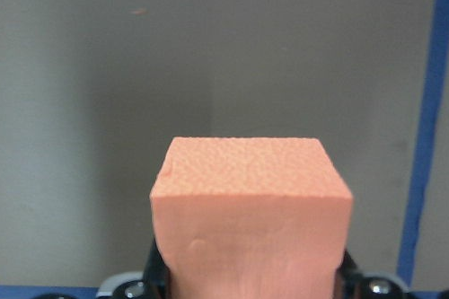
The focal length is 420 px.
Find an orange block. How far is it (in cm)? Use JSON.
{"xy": [252, 212], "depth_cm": 11.6}
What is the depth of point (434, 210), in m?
0.219
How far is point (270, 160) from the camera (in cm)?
13.5
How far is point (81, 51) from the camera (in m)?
0.198
